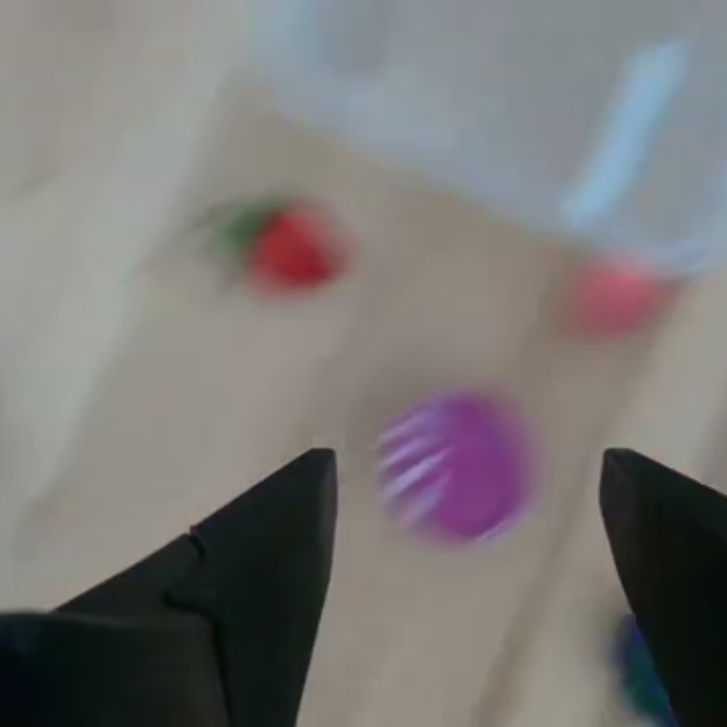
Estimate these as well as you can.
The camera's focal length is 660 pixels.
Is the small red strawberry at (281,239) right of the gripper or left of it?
left
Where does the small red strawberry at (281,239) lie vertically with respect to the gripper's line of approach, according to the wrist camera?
0.7 inches up
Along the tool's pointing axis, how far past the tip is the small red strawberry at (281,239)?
6.1 inches
